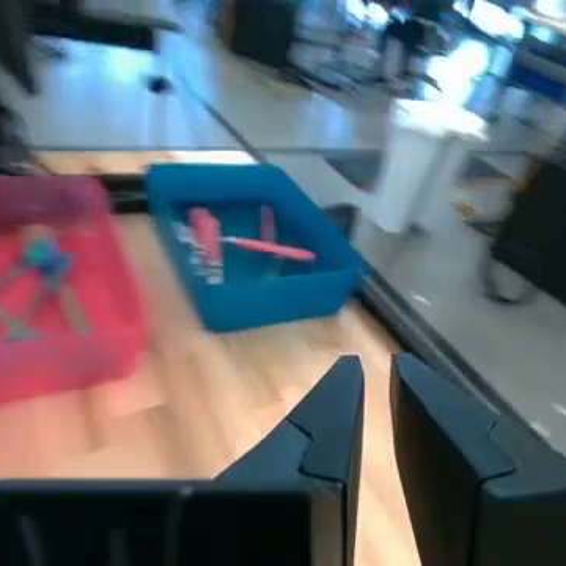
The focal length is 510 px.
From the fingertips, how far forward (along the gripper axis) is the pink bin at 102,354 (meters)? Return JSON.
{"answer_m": 0.257}
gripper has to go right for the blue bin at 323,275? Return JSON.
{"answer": false}
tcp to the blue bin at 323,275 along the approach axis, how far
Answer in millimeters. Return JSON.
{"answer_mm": 393}
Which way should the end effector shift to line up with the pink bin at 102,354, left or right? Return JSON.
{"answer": "left"}
